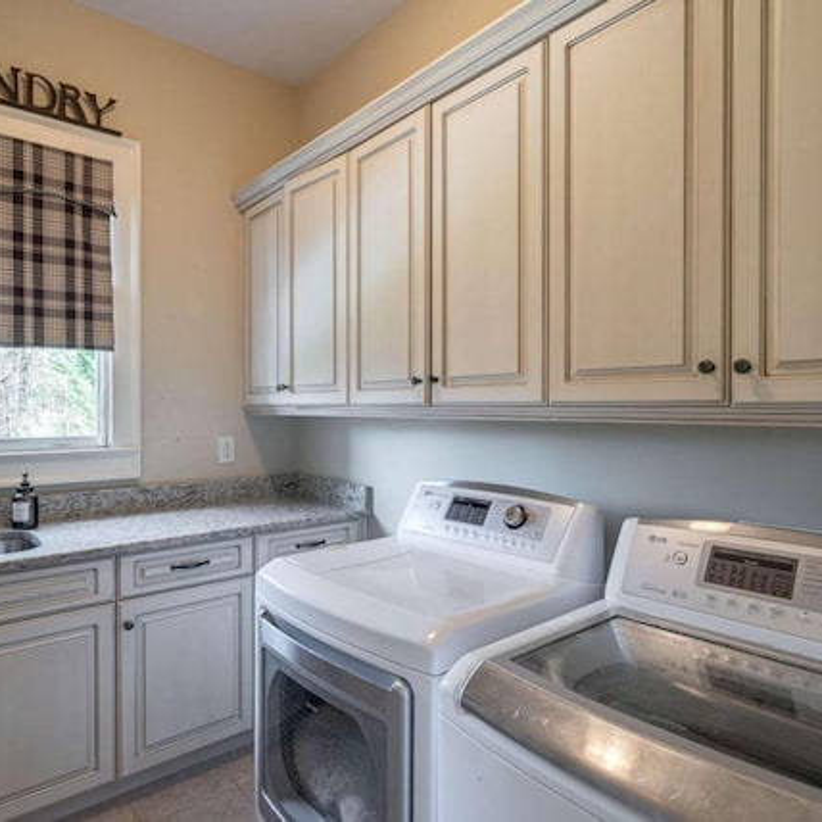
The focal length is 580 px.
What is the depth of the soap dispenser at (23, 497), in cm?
206.1
